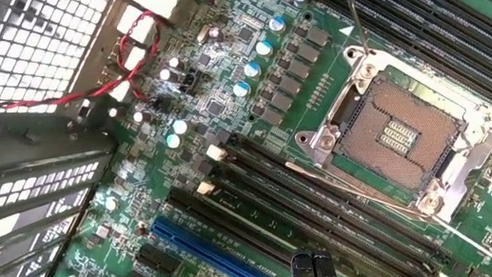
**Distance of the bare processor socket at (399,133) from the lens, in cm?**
about 21.6 centimeters

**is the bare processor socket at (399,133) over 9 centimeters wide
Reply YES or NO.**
NO

